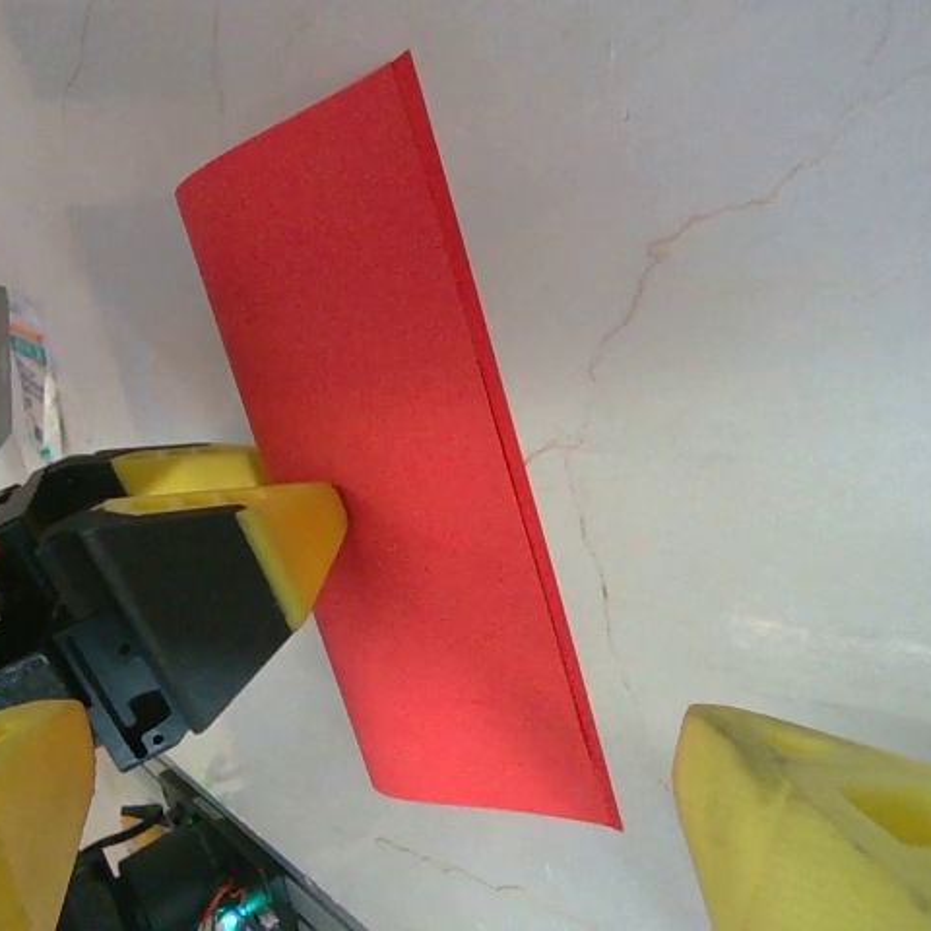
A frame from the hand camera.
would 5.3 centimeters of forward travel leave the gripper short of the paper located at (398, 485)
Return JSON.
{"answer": true}

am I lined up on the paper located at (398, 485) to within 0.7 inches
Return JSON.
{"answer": false}

